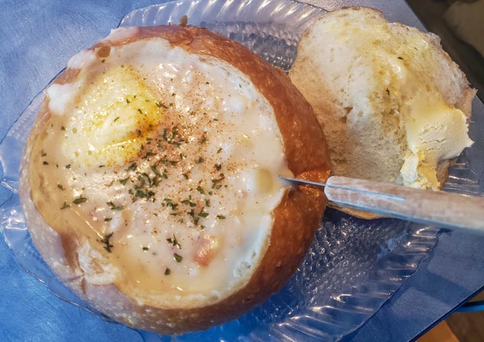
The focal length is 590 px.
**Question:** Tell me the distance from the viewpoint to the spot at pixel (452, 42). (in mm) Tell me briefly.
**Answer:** Maybe 421 millimeters.

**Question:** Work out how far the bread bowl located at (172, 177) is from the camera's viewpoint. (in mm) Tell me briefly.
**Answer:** Somewhere near 288 millimeters.

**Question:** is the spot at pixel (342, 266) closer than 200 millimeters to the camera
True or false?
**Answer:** false

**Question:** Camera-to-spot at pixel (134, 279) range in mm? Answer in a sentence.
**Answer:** It's about 279 millimeters away.

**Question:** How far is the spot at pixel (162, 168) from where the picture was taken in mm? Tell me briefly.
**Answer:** Depth: 289 millimeters.

